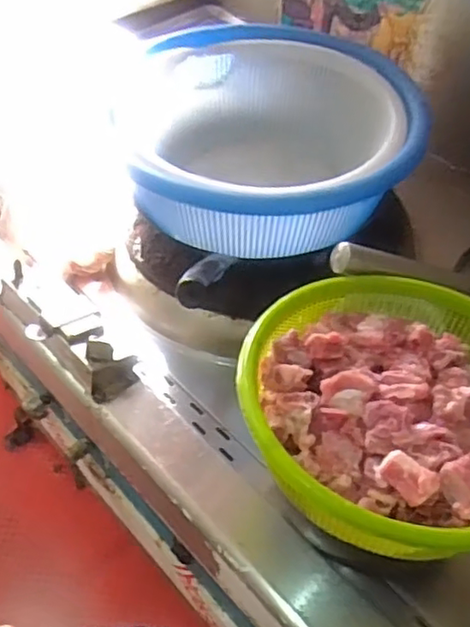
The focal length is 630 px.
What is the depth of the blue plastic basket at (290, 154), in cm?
85.4
